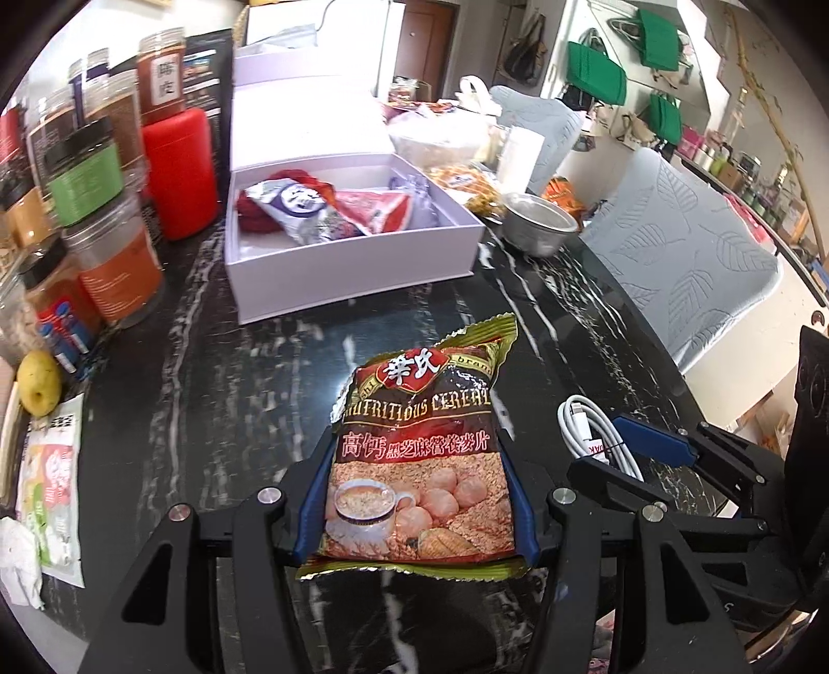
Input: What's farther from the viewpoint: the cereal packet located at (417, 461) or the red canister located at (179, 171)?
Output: The red canister
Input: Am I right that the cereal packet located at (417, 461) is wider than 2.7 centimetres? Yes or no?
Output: Yes
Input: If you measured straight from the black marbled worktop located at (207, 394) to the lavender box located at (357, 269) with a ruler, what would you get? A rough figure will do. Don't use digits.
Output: Fifteen centimetres
